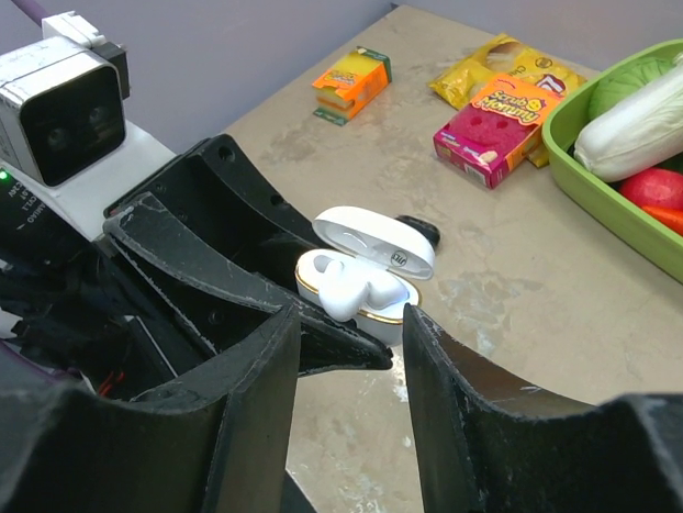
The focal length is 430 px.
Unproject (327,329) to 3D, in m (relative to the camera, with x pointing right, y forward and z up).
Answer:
(-0.005, 0.172, -0.029)

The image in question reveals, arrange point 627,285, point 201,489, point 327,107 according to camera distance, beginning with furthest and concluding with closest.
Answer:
point 327,107 → point 627,285 → point 201,489

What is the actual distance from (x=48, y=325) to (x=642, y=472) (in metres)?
0.327

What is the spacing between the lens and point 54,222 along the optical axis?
0.729 feet

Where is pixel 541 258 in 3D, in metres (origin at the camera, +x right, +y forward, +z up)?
(0.235, 0.498, -0.003)

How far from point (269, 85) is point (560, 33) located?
502mm

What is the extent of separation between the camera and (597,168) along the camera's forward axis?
0.444 m

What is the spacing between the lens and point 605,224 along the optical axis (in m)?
0.493

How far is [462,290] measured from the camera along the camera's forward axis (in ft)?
1.637

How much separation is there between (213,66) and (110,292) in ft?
1.978

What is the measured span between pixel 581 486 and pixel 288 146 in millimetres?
706

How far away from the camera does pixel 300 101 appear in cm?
76.4

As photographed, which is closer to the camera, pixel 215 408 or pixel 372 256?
pixel 215 408

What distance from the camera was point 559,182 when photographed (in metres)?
0.528

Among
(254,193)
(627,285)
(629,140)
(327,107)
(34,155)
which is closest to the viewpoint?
(34,155)

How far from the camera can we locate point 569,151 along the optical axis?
1.698 feet

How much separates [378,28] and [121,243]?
817 millimetres

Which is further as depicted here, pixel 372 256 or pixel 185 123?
pixel 185 123

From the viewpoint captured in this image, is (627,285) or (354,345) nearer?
(354,345)

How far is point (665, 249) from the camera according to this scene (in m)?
0.416

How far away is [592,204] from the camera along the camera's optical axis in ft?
1.594

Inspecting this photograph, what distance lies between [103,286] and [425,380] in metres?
0.209

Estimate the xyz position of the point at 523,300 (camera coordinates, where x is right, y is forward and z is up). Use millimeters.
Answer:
(204, 476, -49)
